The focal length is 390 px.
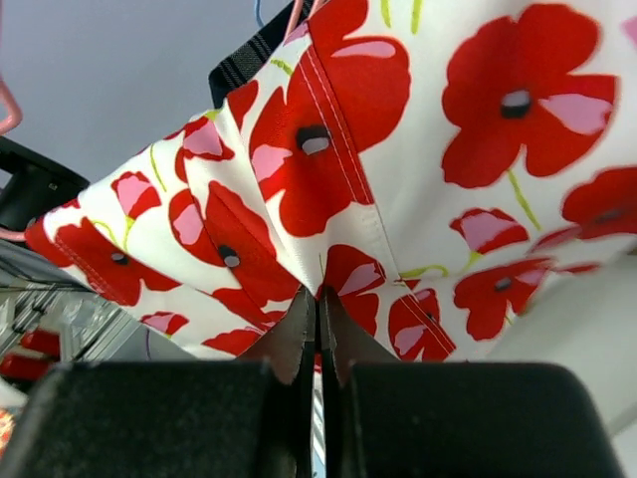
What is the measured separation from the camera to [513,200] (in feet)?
0.495

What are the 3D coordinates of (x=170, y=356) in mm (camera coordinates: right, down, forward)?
(-278, 206, 709)

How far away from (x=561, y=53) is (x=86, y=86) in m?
0.688

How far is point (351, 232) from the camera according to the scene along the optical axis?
0.146m

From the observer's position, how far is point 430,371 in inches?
1.34

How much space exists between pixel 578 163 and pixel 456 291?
0.234ft

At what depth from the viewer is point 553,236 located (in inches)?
6.39

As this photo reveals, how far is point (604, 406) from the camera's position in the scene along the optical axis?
1.239ft

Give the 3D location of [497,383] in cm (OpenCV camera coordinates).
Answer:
(1.5, 1.2, 3.3)

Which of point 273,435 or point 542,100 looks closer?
point 273,435

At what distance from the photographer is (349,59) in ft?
0.393

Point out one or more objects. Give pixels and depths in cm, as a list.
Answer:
- skirt (449, 149): 13.6 cm

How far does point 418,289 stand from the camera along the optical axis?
0.564ft

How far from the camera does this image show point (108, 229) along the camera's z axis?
0.557 feet

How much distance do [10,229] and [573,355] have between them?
58.3 cm

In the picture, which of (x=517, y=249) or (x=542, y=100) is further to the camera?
(x=517, y=249)

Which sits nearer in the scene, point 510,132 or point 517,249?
point 510,132

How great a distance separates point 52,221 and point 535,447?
210 millimetres
